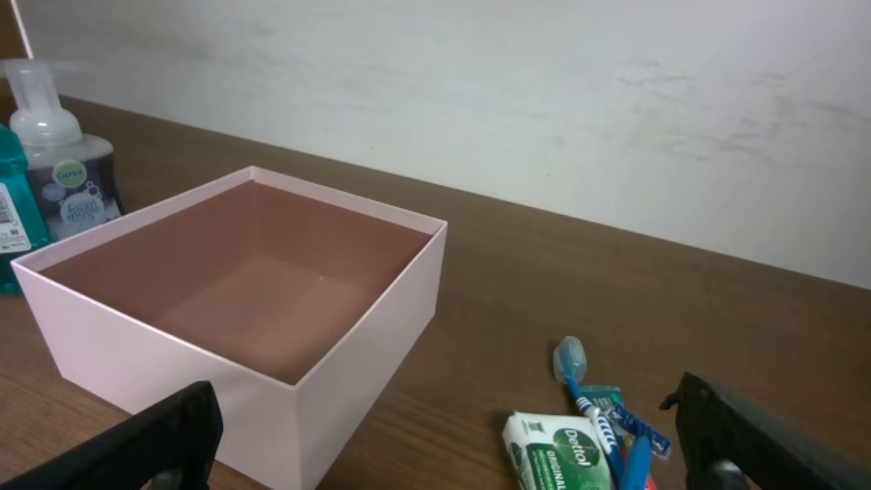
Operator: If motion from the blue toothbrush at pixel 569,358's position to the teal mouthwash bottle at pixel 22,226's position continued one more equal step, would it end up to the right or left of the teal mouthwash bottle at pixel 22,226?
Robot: left
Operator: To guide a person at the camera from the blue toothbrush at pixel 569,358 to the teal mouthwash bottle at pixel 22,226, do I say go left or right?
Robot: left
